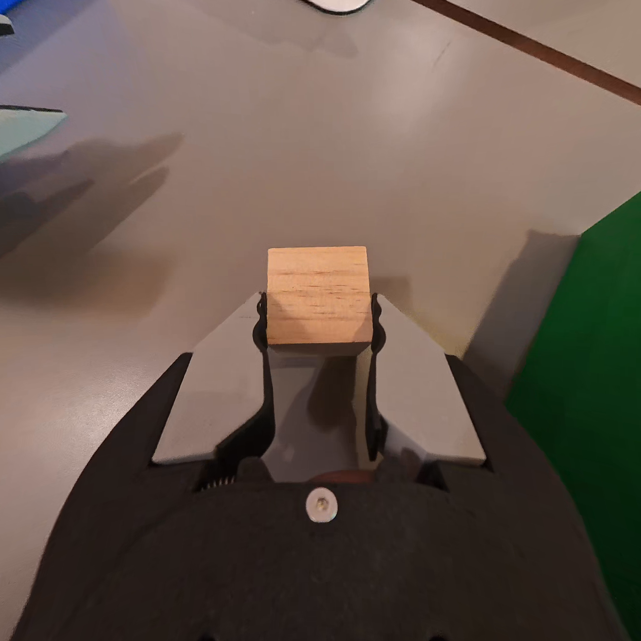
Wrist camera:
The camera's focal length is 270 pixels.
<question>From the camera, how far is the surface at (352,403)? I need it in metres.</question>
<answer>about 0.168 m</answer>
<question>Please report the distance between the lens and the surface at (369,178). I need it in metres.</question>
<answer>about 0.210 m</answer>
<question>Which is nearer in depth, the surface at (333,117) or the surface at (58,319)?</question>
<answer>the surface at (58,319)</answer>
<question>how far away is the surface at (77,459) from the surface at (369,178)
I need it in metres.</question>
<answer>about 0.270 m</answer>
<question>In this photo, does the surface at (209,463) lie less than 0.1 m from the point the shot was taken from? Write 1 for yes and 0 for no.</question>
<answer>1</answer>
